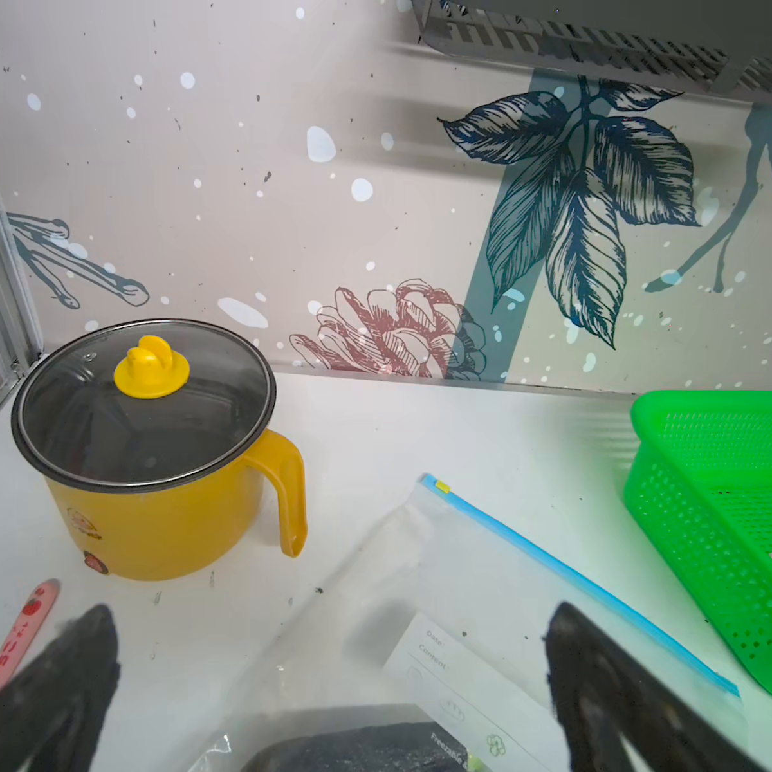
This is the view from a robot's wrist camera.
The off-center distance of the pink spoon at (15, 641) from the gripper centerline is 20 cm left.
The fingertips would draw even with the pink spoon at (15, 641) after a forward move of 12 cm.
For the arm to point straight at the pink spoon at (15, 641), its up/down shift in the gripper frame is 18 cm down.
